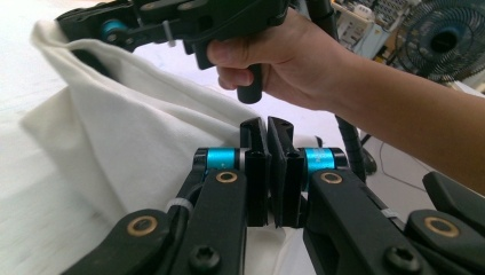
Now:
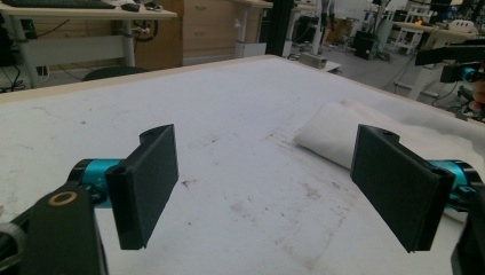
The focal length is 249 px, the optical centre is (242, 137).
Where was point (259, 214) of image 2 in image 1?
out of view
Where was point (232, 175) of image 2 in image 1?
out of view
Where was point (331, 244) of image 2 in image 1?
out of view
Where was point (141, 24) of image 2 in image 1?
out of view
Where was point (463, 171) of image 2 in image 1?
on the gripper
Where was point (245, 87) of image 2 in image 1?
hidden
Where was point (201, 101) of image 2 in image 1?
out of view
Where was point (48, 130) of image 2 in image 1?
out of view
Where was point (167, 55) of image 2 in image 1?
out of view
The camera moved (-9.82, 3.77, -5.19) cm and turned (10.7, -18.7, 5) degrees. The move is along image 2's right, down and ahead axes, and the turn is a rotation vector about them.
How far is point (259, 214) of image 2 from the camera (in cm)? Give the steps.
Match in image 1: out of view, so can't triangulate
Estimated depth ≈ 20.2 cm
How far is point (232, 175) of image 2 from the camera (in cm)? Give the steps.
Match in image 1: out of view, so can't triangulate
Estimated depth ≈ 23.9 cm
